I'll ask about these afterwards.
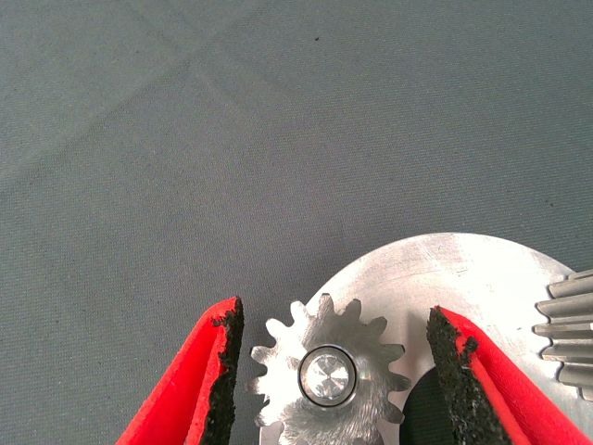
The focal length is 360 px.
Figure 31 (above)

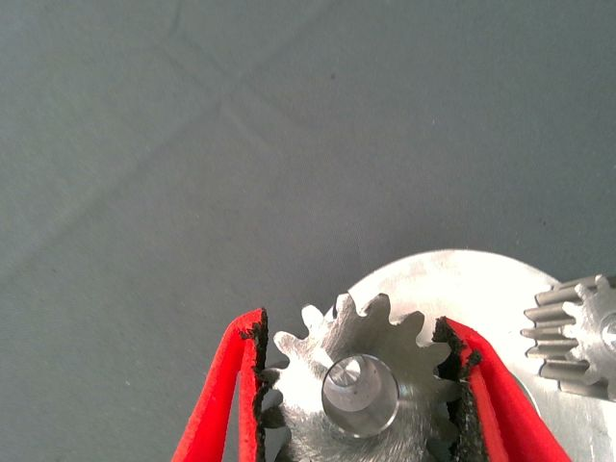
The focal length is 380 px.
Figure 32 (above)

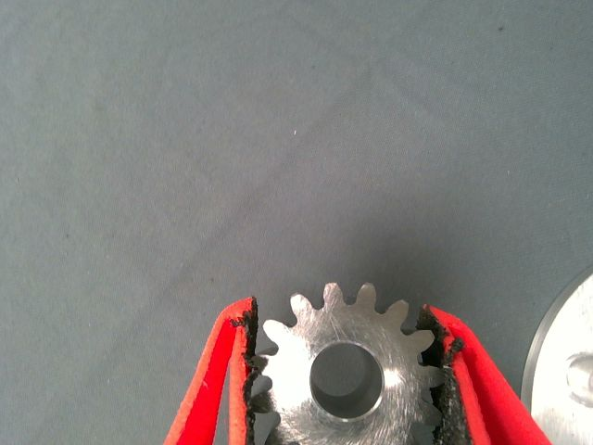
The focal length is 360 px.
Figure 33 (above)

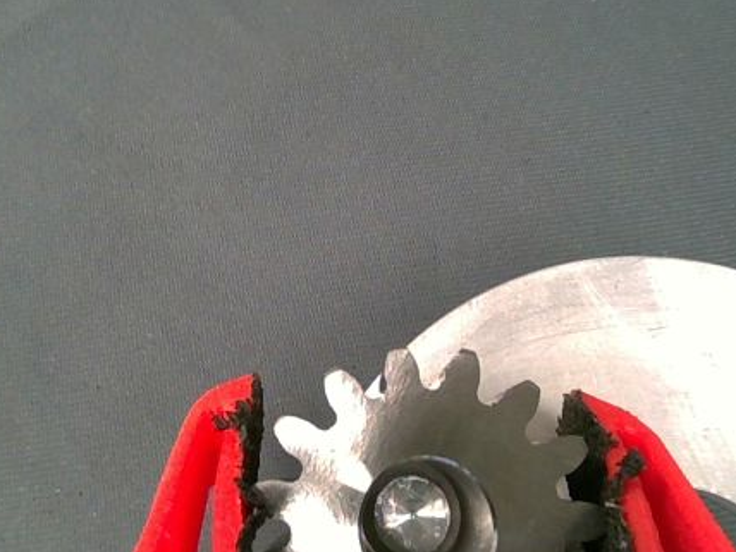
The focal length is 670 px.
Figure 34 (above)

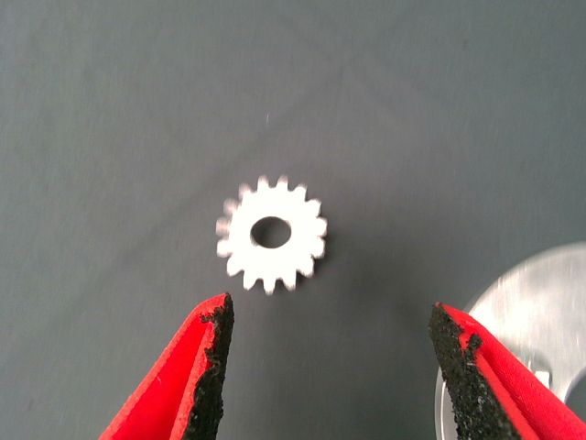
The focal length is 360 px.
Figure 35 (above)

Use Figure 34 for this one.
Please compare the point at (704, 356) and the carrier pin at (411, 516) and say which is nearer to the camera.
carrier pin at (411, 516)

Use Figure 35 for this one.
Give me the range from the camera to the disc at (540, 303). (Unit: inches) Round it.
5

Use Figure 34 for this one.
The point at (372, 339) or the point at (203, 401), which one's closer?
point at (203, 401)

